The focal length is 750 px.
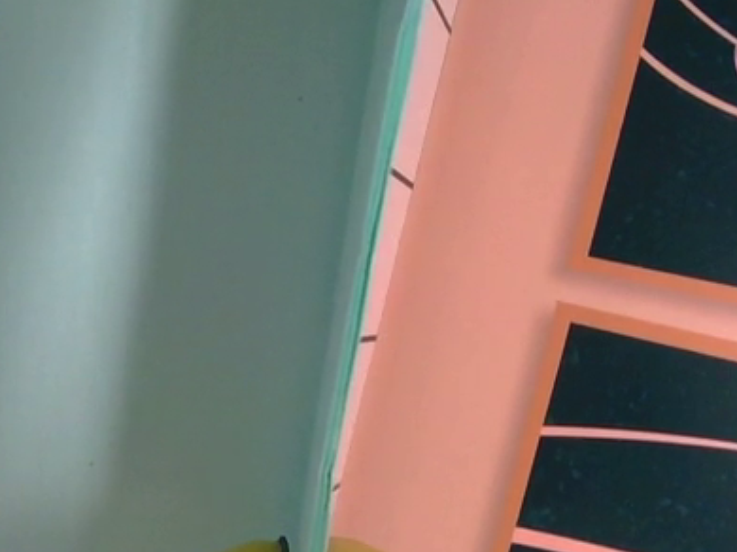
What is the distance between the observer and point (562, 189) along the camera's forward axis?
502mm

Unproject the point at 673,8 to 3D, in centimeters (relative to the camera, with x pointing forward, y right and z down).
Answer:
(49.2, 18.6, -16.4)

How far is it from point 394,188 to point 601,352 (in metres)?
0.169

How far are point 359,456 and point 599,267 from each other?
0.663ft

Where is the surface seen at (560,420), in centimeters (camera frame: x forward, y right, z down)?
(49.4, 12.2, 9.3)

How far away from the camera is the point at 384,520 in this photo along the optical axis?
0.516m

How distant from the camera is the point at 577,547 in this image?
487 mm

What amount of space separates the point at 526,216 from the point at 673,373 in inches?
5.21

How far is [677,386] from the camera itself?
47.9 centimetres

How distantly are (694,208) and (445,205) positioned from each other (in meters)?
0.151

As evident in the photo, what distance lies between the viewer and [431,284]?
0.517 m

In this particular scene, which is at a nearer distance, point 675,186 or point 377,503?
point 675,186

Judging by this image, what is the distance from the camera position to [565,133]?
503 millimetres

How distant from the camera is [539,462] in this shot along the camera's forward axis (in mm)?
496

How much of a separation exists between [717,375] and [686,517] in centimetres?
8.8

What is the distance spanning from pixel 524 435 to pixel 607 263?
0.401 feet

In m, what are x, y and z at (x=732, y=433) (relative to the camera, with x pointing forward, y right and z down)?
(0.470, 0.216, 0.095)

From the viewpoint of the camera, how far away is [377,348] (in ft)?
1.711

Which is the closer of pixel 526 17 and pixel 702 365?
pixel 702 365

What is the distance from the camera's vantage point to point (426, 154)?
520 millimetres

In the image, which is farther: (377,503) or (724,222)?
(377,503)
